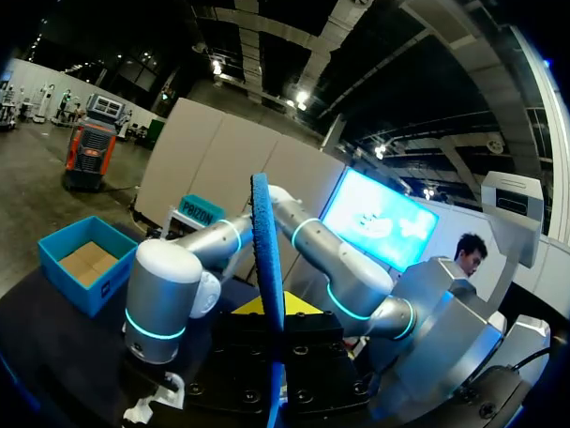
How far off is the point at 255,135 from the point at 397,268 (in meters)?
2.09

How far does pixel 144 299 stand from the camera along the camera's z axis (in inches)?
7.02

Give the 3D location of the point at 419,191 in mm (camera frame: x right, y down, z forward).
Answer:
(5036, -871, 6153)

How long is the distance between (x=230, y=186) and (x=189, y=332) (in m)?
1.89

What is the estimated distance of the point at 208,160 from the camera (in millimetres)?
2239

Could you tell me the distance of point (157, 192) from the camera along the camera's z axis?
7.571 feet

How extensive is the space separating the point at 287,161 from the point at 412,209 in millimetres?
1410

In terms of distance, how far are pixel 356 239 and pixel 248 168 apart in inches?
55.61

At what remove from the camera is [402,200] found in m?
1.64

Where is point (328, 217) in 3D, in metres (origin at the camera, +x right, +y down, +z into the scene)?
(0.445, 0.033, 1.993)

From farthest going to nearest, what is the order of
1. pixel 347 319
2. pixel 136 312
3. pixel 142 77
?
pixel 142 77 > pixel 347 319 > pixel 136 312

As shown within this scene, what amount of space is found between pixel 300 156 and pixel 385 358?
2.04m

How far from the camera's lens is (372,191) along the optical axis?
70.40 inches

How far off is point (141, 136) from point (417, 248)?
7.84 metres

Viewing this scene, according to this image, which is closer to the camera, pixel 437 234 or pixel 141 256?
pixel 141 256

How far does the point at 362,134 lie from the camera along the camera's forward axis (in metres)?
5.86

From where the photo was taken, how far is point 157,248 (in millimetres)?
210

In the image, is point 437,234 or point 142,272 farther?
point 437,234

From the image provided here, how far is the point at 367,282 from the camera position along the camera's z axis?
327 millimetres

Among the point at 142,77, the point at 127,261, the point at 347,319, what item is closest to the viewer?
the point at 347,319

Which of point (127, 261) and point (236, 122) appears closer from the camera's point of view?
point (127, 261)

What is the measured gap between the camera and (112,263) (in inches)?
23.46

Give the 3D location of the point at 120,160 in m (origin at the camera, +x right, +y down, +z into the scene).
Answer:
(-4.621, -1.526, 4.016)
